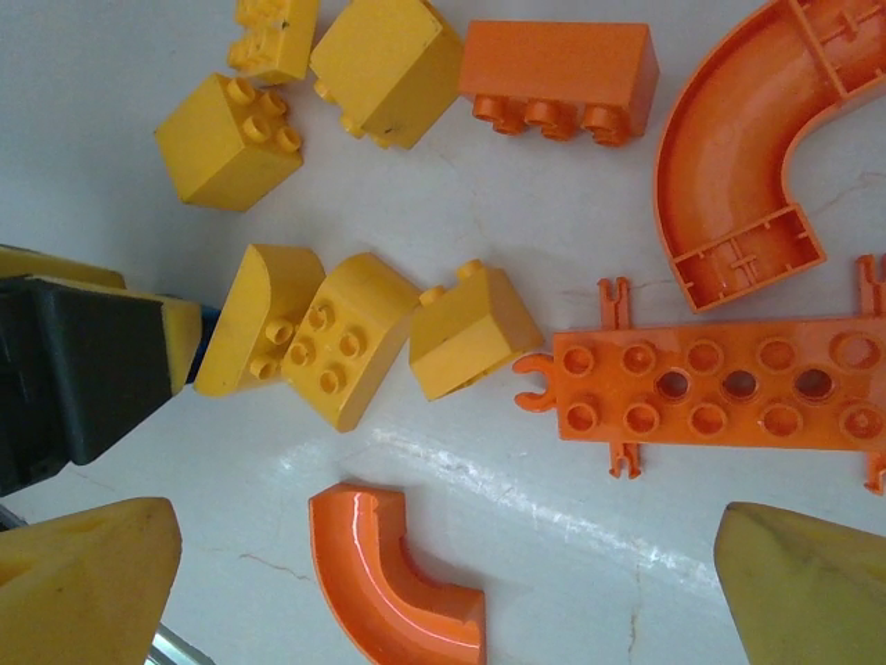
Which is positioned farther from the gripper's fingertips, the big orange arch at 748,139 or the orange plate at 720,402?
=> the big orange arch
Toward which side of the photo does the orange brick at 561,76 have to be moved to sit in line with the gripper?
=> left
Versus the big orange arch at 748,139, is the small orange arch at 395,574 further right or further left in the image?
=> left
